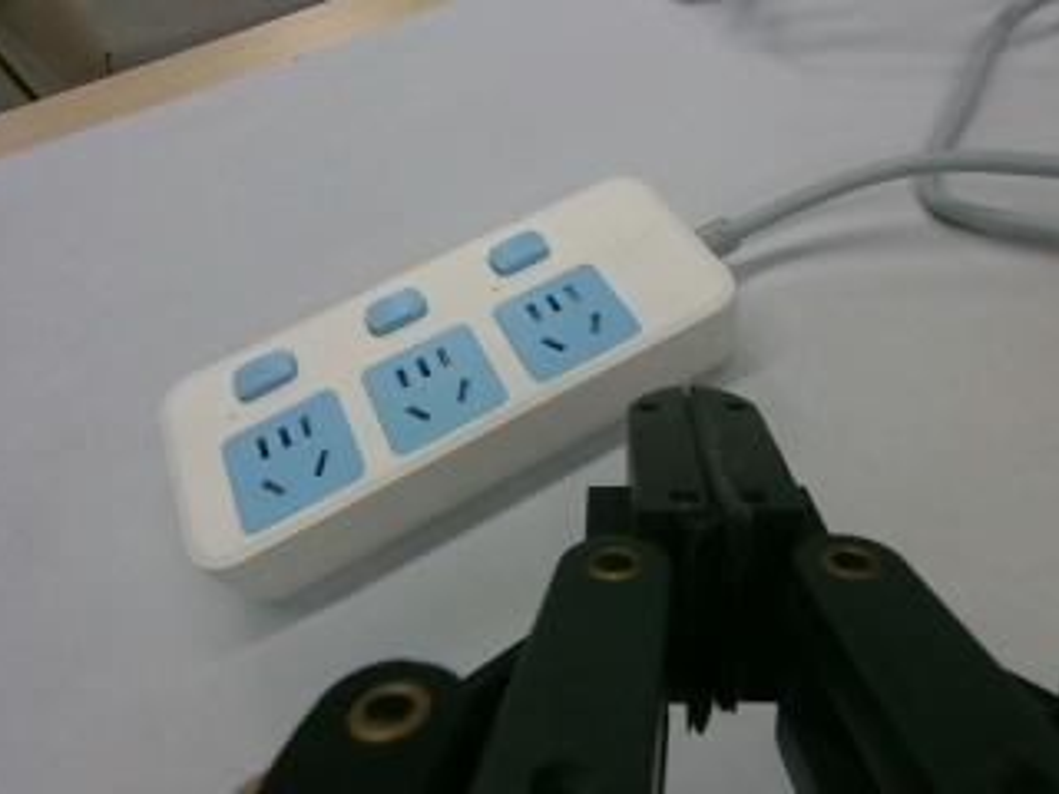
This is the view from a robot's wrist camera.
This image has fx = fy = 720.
Question: Is it left or right that the blue button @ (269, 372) needs to move in order to be horizontally centred in the image?
Answer: Right.

Question: If the power strip @ (415, 392) marks the destination, how far should the blue button @ (269, 372) travel left/right, up/down and forward/back as the camera sees it? No need to be exact.
Answer: Right by 4 centimeters, down by 1 centimeter, back by 1 centimeter.

